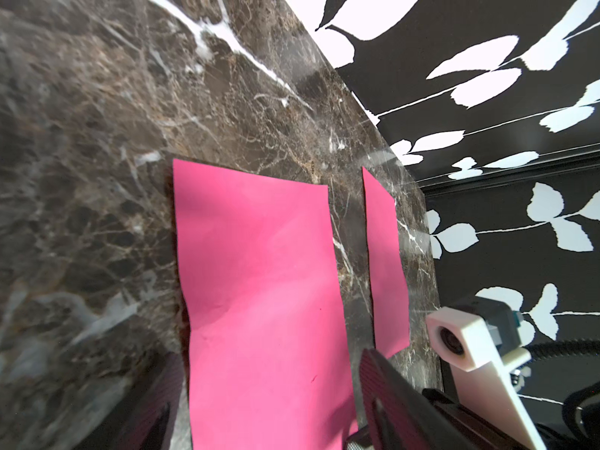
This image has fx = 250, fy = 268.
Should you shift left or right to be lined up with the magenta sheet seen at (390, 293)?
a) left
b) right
b
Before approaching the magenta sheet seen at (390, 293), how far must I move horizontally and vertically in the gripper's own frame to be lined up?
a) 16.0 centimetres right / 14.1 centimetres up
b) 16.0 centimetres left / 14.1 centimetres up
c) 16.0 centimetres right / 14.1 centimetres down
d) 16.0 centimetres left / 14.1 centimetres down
c
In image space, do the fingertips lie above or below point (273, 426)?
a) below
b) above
b
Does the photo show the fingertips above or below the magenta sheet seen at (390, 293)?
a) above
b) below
b
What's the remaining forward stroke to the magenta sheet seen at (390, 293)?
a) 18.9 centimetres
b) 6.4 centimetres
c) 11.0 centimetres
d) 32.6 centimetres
a
